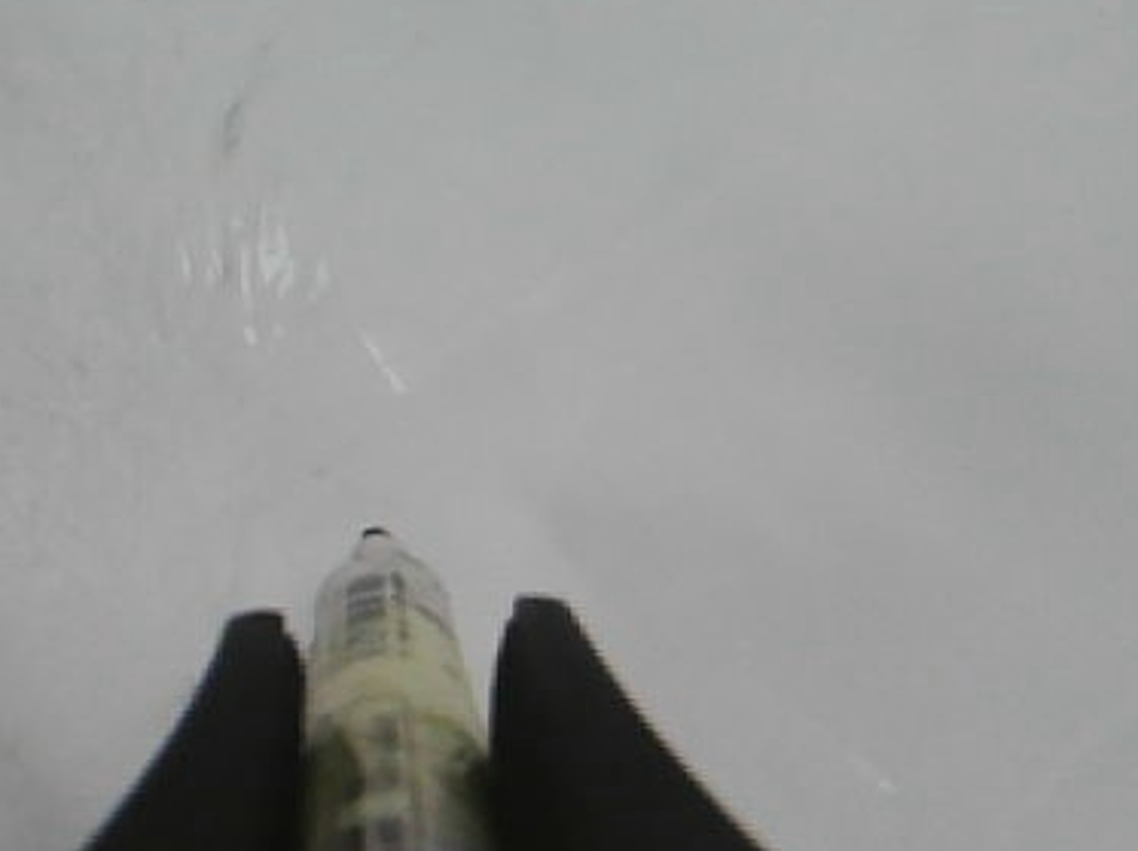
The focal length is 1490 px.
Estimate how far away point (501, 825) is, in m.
0.097
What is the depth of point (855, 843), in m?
0.207
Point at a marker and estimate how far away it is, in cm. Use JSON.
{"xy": [382, 672], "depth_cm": 10.5}
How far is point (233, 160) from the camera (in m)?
0.291
